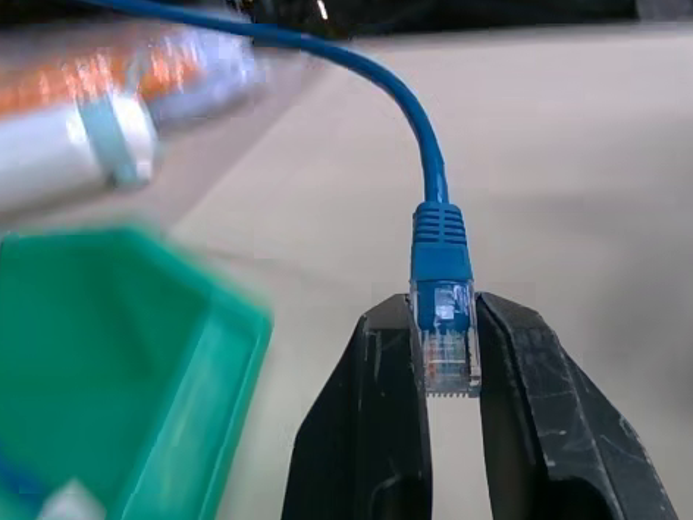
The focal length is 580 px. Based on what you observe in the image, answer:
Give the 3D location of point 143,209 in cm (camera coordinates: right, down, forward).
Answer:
(-12.9, -3.2, 38.2)

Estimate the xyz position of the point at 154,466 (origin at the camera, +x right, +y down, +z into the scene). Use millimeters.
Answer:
(-52, 56, 159)

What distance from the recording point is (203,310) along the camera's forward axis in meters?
0.216

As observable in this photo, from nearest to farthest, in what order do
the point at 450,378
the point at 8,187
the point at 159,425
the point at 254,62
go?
the point at 450,378 < the point at 159,425 < the point at 8,187 < the point at 254,62

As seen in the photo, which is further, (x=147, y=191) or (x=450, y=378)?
(x=147, y=191)

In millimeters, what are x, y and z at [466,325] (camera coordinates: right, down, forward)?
(20, 11, 93)

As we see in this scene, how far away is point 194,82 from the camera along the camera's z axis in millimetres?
482

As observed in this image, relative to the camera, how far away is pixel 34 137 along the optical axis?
0.377 m

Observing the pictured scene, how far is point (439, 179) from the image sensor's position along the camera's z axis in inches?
4.74

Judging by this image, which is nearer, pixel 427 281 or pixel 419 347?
pixel 419 347

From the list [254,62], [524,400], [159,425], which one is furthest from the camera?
[254,62]

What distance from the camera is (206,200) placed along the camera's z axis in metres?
0.379

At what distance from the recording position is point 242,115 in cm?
50.3

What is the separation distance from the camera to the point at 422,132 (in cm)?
13.3

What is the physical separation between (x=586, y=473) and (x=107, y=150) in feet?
1.268

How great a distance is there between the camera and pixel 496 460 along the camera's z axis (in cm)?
7.3

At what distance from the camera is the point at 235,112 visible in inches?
20.19

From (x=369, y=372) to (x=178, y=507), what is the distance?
0.351 ft

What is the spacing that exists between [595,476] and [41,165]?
39.2cm

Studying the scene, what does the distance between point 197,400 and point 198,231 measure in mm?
181

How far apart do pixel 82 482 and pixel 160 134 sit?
13.42 inches

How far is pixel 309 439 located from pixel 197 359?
0.133m

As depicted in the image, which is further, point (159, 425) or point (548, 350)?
point (159, 425)
